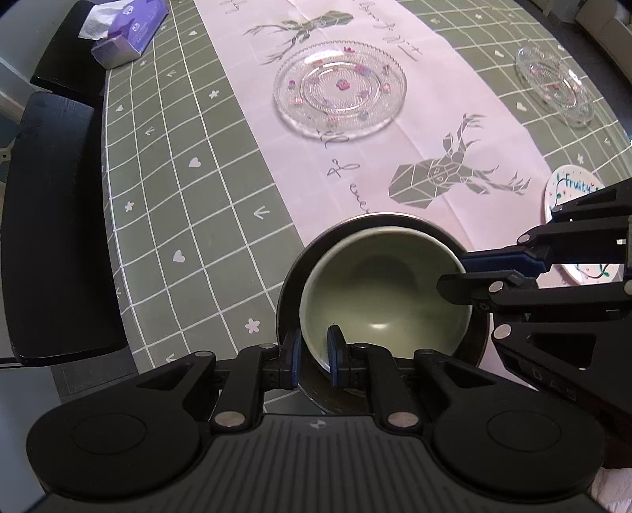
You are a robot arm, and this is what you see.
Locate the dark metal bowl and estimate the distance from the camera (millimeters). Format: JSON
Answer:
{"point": [290, 292], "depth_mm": 172}
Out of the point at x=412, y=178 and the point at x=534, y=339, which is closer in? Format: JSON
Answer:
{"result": "point at x=534, y=339"}
